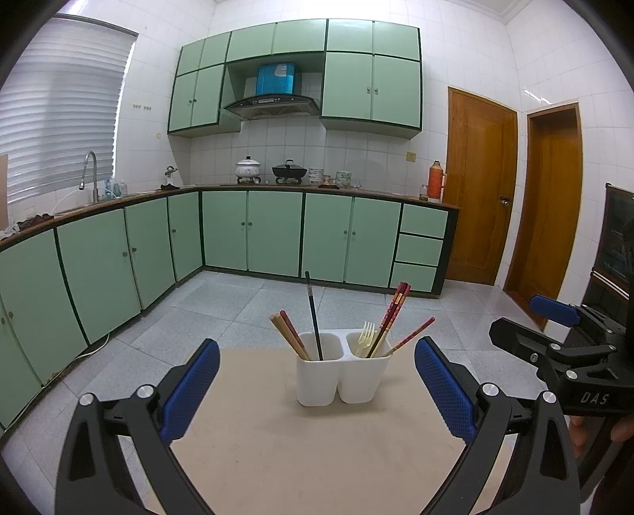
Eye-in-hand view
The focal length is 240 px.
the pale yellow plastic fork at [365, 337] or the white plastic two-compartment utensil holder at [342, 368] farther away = the pale yellow plastic fork
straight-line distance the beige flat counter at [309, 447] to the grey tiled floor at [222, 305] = 146.5 cm
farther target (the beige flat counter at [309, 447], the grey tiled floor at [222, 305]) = the grey tiled floor
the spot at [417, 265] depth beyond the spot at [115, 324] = 73.5 cm
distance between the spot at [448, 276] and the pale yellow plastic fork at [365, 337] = 235.5 cm
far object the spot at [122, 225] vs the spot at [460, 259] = the spot at [460, 259]
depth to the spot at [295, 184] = 195.8 cm
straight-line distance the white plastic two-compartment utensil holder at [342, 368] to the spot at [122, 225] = 144.7 cm
